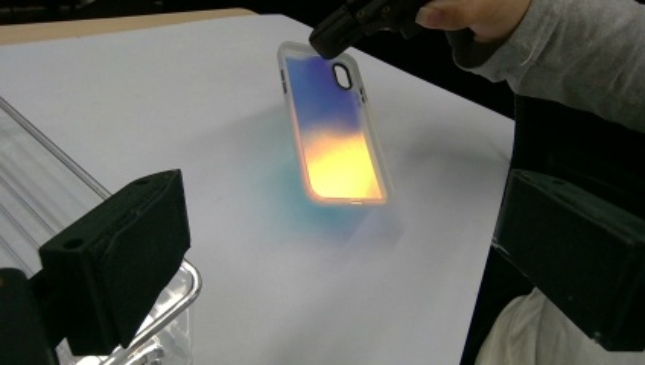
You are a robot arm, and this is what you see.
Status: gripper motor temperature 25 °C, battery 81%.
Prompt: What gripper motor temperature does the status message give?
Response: 25 °C

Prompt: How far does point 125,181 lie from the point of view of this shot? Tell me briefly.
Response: 24.4 cm from the camera.

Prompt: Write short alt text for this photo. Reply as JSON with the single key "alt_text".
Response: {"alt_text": "A black gripper holds a translucent, iridescent phone case above a white table, with a metal wire rack at the left."}

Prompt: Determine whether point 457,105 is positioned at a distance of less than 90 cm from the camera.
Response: yes

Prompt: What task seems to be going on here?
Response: Handing over or picking up a phone case

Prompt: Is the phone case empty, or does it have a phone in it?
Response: The phone case looks empty, as light passes through it onto the table.

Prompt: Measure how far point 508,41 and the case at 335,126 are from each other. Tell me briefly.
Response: Around 17.0 cm.

